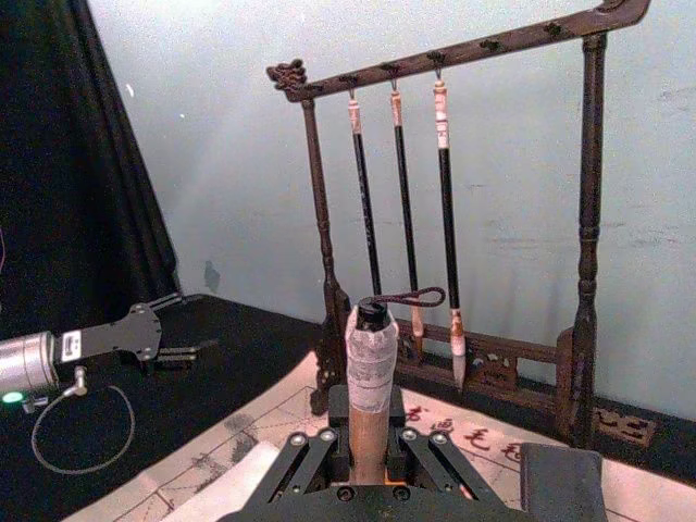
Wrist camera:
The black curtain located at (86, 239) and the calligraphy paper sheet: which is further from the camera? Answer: black curtain
